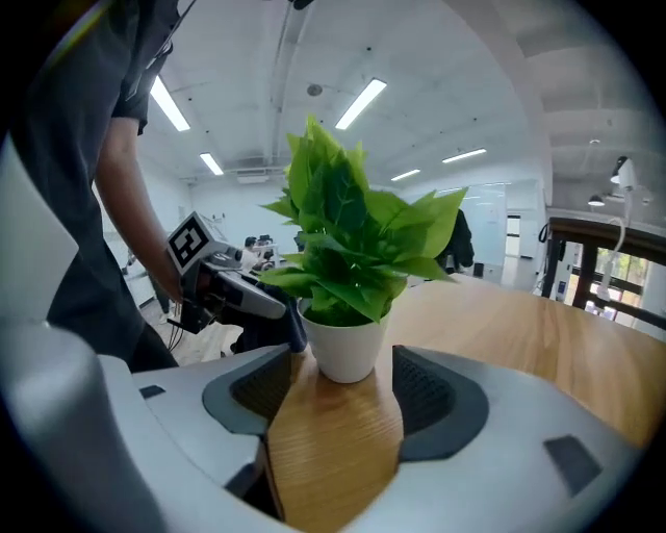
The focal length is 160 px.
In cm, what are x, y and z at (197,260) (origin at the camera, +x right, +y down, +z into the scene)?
(-17.0, -0.9, 15.7)

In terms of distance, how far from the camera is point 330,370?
7.63 inches

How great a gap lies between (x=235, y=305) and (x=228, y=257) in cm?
7.9

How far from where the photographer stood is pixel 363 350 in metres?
0.176

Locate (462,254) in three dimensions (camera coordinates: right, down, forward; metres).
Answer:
(1.446, -0.156, 1.495)

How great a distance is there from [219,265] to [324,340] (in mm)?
167

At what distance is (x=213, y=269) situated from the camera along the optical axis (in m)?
0.163

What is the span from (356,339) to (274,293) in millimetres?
126

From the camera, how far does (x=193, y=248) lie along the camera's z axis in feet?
0.513

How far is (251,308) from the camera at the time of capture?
0.174 metres

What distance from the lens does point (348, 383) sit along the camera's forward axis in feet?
0.643

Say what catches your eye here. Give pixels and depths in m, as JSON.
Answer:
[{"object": "small white pot", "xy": [347, 344], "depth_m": 0.168}]

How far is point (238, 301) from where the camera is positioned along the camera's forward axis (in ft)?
0.555

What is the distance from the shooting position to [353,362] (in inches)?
7.14

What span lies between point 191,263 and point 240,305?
3.27 inches
